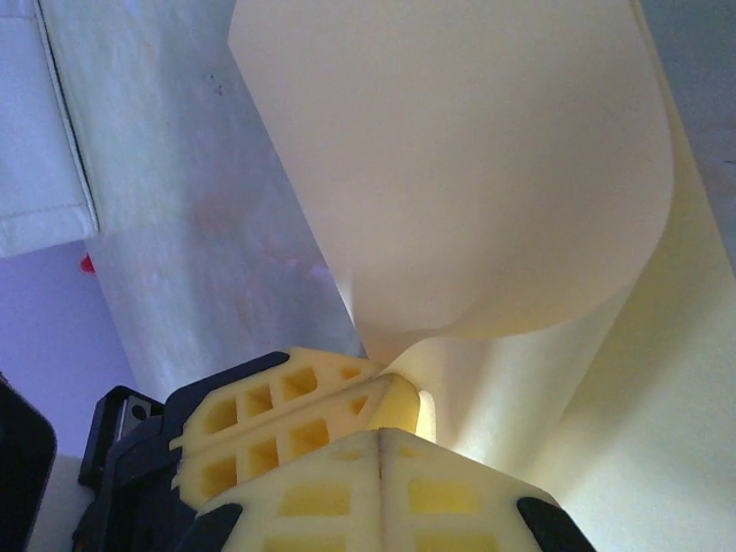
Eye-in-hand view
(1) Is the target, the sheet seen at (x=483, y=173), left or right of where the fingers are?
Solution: right
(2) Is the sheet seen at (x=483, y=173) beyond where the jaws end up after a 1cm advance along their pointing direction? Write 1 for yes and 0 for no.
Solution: 1
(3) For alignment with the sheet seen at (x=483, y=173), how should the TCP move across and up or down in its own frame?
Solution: right 2.2cm, then up 5.3cm
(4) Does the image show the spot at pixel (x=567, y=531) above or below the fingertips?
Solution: below
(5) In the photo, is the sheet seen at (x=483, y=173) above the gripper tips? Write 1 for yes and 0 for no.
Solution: 1
